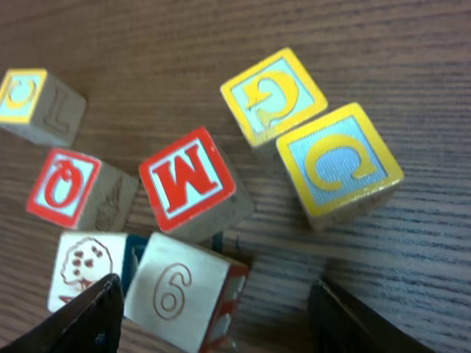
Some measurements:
Question: As the camera sees it, on which side, right or left, is the cube @ column 344, row 170 free to be touched without a sideways swipe also catching the whitish block @ column 84, row 191?
Answer: Right

Question: If the image is rotated 180 degrees, which side of the whitish block @ column 84, row 191 does the cube @ column 344, row 170 end up on: left or right?
Answer: Left

